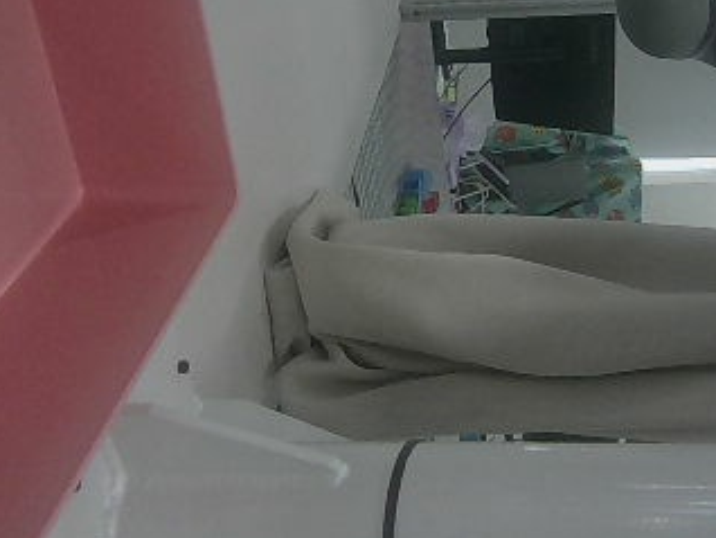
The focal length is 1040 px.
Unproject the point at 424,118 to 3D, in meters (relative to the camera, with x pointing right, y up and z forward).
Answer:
(0.130, 0.298, 2.034)

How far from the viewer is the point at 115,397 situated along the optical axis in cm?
50.2

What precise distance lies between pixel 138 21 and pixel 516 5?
3.998 ft

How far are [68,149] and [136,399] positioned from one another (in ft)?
0.619

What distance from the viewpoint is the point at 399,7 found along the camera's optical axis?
1.761 meters

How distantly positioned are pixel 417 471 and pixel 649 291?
46.7 cm

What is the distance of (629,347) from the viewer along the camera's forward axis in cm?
99.2

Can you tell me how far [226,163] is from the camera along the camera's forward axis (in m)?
0.649

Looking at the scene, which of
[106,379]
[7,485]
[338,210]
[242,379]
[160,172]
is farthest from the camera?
[338,210]

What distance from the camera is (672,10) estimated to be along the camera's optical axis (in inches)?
47.39

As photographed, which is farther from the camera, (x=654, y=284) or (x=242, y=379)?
(x=654, y=284)

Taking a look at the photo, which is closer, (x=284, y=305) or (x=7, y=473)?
(x=7, y=473)

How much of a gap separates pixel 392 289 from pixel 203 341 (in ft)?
0.647

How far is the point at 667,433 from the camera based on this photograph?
102.7cm

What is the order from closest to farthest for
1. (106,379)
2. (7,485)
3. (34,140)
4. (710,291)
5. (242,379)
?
1. (7,485)
2. (106,379)
3. (34,140)
4. (242,379)
5. (710,291)

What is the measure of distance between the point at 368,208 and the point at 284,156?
41.7cm

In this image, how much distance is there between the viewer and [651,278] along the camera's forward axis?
1053mm

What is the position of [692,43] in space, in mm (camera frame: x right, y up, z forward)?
(412, 277, 1233)

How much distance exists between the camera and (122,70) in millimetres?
625

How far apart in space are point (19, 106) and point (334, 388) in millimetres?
520

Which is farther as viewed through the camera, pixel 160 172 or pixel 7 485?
pixel 160 172

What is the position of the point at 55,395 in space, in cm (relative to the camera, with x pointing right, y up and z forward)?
(-14.0, -5.8, 51.0)

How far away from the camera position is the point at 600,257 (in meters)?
1.063
